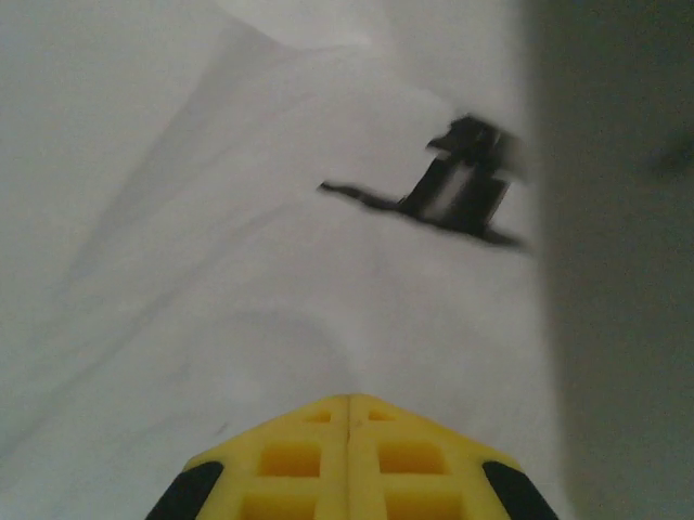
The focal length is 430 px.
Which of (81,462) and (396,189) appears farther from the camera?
(396,189)

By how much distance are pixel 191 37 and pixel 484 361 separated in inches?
12.08

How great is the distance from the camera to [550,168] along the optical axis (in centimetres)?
20.4

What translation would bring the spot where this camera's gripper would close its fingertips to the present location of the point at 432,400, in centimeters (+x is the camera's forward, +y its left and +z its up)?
(4.8, -2.7, -1.3)

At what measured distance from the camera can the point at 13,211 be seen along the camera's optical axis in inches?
8.35

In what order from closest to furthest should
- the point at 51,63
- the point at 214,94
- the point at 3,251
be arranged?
1. the point at 3,251
2. the point at 214,94
3. the point at 51,63

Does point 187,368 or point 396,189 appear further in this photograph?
point 396,189

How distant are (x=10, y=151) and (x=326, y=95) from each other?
7.36 inches

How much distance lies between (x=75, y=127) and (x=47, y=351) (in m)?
0.154

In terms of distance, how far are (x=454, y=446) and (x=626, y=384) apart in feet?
0.341

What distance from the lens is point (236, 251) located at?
18.5 centimetres

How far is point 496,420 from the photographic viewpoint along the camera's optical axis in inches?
5.36

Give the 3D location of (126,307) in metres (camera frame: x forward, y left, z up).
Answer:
(0.172, 0.092, -0.021)

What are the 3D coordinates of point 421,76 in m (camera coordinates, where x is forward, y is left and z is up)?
(0.260, -0.043, 0.111)

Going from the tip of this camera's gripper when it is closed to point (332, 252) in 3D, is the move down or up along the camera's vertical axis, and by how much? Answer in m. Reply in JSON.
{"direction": "up", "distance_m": 0.037}

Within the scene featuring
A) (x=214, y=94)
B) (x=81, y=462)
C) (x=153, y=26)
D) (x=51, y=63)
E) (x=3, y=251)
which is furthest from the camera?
(x=153, y=26)

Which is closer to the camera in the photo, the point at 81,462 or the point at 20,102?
the point at 81,462

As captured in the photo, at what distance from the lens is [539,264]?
17.1 centimetres

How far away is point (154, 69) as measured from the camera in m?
0.287

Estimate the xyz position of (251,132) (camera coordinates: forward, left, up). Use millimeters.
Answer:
(237, 56, 70)

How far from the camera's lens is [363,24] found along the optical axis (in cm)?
30.5

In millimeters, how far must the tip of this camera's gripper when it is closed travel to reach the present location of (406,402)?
53

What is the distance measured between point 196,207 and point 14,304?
0.280ft

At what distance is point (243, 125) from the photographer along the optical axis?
24.2 centimetres

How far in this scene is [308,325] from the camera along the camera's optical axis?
0.530ft

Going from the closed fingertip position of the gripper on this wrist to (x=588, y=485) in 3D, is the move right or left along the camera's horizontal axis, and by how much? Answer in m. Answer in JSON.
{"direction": "right", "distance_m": 0.069}

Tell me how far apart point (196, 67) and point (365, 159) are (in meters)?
0.153
